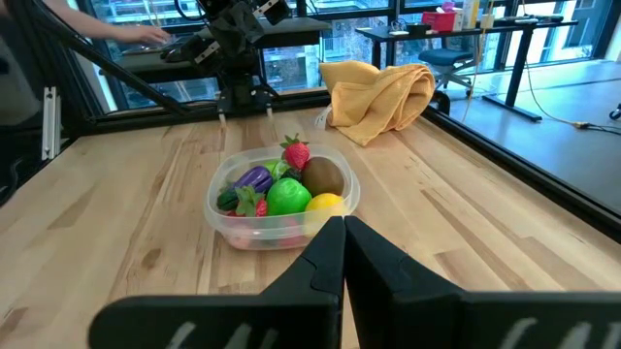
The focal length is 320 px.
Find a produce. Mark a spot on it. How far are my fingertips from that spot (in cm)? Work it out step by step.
Where the fingertips would meet: pixel (347, 229), depth ≈ 10.9 cm
Produce: pixel (282, 187), depth ≈ 34.7 cm
Ahead = object depth - fingertip depth = 34.7 - 10.9 = 23.8 cm
Right of the fingertips ≈ -4.7 cm
Down from the fingertips ≈ -0.6 cm
Distance = √(ahead² + right² + down²) = √(23.8² + (-4.7)² + (-0.6)²) = 24.3 cm
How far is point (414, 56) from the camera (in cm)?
373.6
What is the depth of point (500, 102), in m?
3.34
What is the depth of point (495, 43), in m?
4.02
